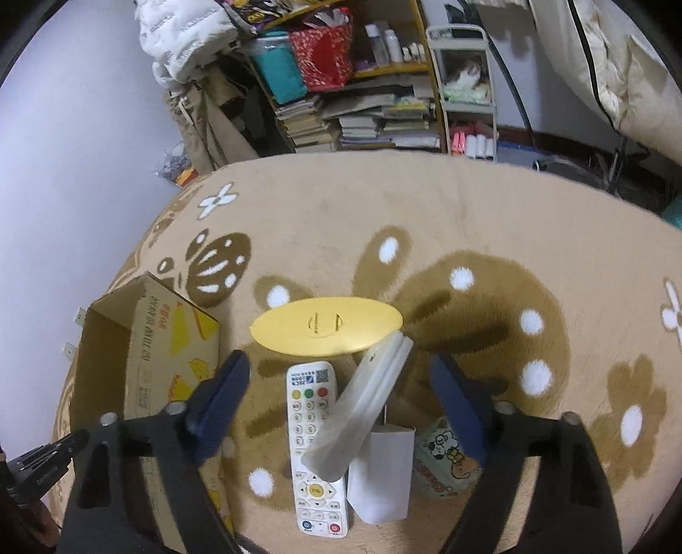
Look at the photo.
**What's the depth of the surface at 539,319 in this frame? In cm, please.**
~16.6 cm.

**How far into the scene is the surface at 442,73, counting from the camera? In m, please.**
~0.640 m.

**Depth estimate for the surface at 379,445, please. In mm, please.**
~126 mm.

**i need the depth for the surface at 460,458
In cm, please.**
~12.3 cm.

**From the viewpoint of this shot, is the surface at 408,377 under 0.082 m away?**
No.

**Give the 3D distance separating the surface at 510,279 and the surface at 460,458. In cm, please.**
~15.0 cm.

